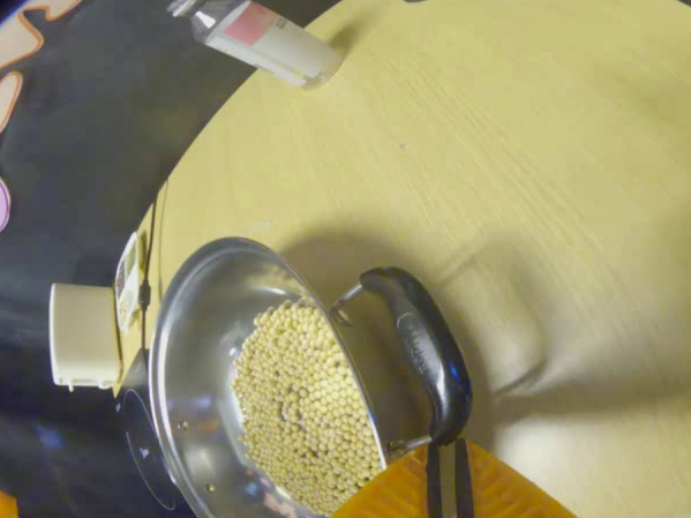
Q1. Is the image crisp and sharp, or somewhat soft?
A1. Somewhat soft

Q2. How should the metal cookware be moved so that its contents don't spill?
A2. Grip it firmly by the handle and keep it level while moving it slowly.

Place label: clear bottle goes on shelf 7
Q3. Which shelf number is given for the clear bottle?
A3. Shelf 7

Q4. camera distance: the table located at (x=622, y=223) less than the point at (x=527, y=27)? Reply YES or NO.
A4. YES

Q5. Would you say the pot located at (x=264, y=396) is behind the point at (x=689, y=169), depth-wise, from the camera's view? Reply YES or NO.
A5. YES

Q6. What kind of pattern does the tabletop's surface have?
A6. Light wood grain

